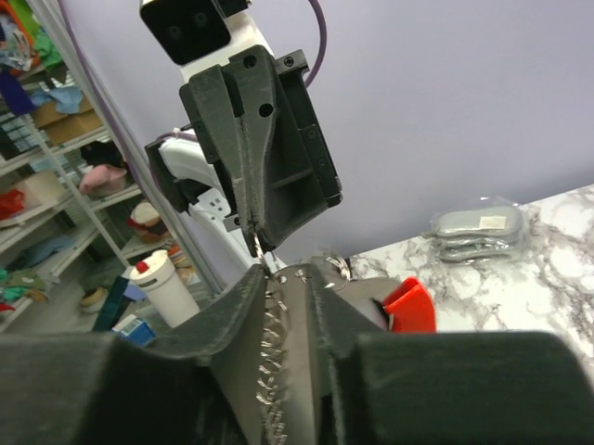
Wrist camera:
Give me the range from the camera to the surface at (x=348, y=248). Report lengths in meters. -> 0.859 meters
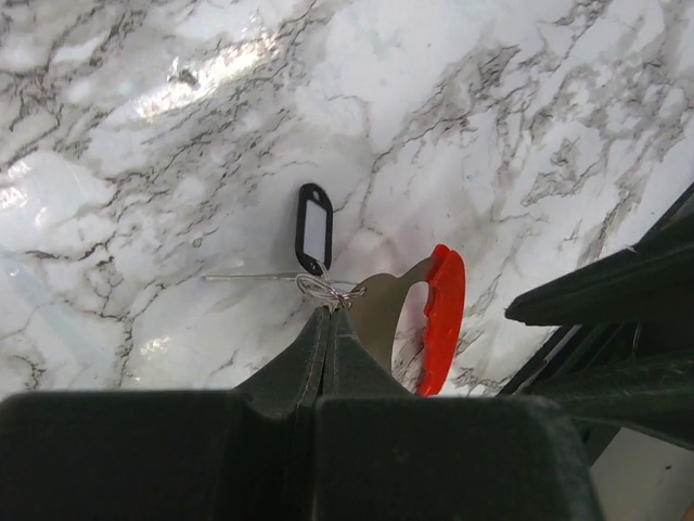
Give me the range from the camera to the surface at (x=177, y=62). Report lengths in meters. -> 0.174 meters
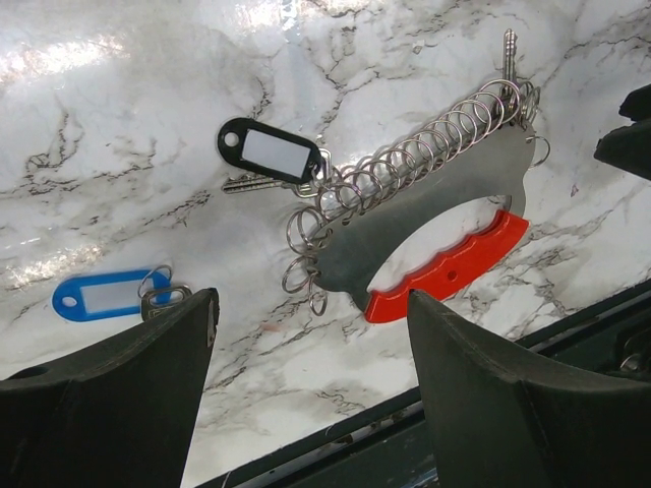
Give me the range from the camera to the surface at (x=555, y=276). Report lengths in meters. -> 0.294 meters
